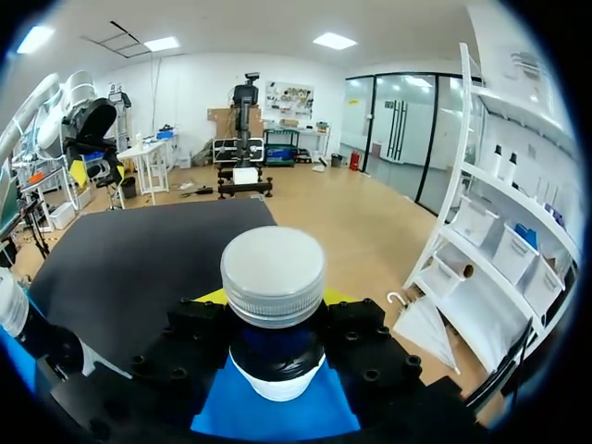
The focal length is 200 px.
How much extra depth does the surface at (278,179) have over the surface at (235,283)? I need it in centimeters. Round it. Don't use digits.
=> Three hundred two centimetres.
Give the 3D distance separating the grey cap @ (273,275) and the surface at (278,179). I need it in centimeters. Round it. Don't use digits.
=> Three hundred eight centimetres.
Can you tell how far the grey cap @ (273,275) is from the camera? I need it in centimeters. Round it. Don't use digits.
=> Seven centimetres.
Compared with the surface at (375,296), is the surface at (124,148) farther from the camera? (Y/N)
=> Y.
